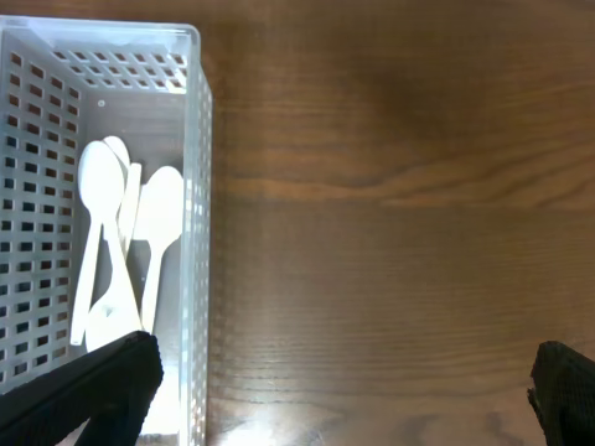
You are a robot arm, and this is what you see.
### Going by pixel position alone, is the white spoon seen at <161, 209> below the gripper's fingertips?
No.

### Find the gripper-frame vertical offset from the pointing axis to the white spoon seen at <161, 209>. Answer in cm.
You'd move 5.6 cm down.

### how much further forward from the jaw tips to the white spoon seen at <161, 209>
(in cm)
22.9 cm forward.

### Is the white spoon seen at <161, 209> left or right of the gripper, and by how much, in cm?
15.0 cm left or so.

